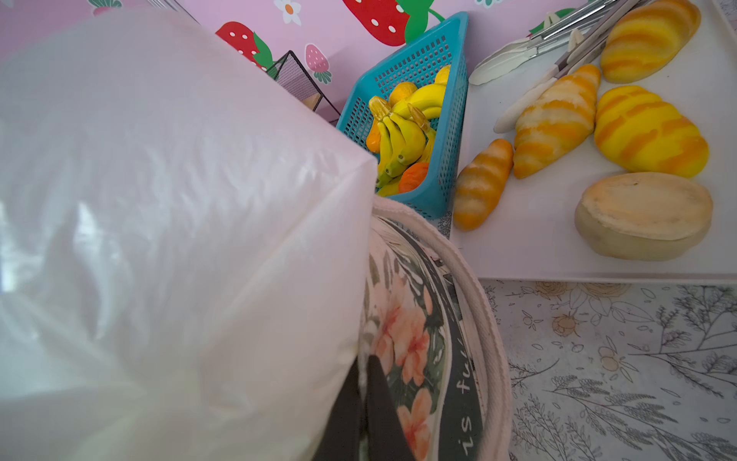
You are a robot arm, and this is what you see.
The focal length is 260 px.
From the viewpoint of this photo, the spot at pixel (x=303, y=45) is 615 mm away.
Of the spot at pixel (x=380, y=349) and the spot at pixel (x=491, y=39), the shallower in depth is the spot at pixel (x=380, y=349).
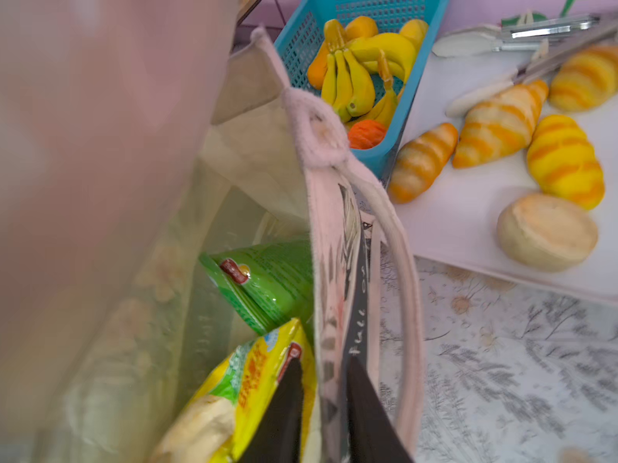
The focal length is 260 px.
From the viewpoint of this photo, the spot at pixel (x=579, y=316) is 239 mm away.
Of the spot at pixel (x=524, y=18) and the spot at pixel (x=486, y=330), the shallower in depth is the spot at pixel (x=486, y=330).
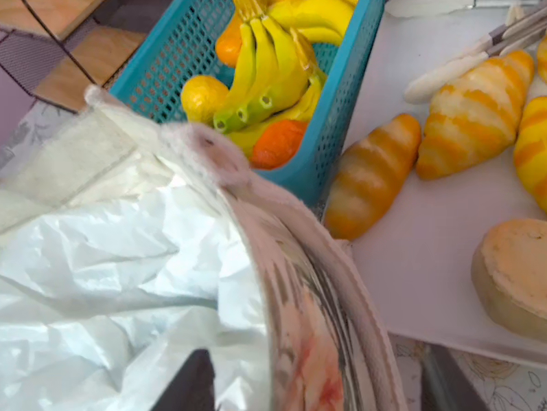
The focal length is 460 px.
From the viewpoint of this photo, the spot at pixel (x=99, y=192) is 234 mm away.
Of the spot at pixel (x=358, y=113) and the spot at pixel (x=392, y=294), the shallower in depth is the spot at pixel (x=392, y=294).
